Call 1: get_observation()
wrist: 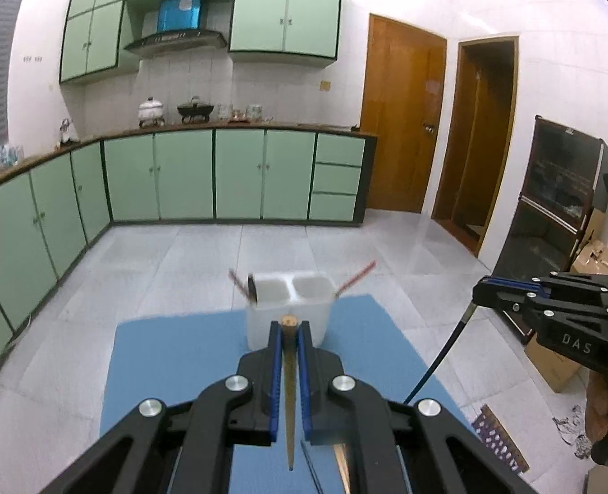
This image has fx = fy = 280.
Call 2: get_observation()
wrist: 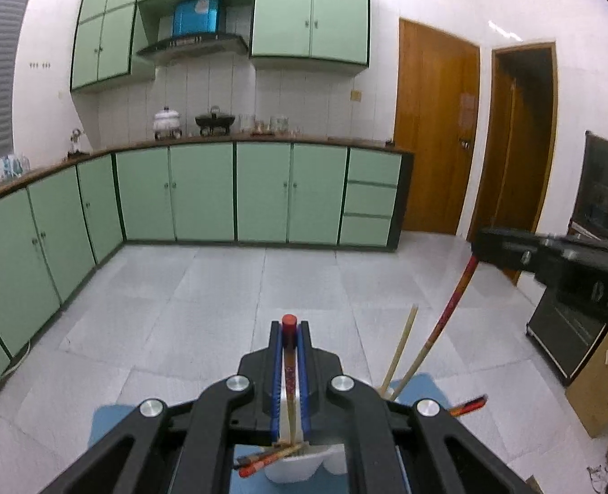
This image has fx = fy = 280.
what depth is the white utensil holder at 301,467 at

0.22 metres

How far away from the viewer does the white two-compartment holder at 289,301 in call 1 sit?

0.42 metres

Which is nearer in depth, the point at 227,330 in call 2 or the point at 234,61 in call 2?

the point at 227,330 in call 2

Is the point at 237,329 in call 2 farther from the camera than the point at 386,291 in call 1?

no

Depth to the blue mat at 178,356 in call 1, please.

0.43 metres

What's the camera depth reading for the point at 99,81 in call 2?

1.43 metres

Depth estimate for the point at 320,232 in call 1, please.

2.18 metres

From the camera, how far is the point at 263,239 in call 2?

1.99 metres

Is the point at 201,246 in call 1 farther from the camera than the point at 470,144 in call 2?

no

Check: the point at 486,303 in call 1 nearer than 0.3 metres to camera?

yes

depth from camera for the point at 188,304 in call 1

1.29 metres

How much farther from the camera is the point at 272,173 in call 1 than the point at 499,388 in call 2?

1.10 metres

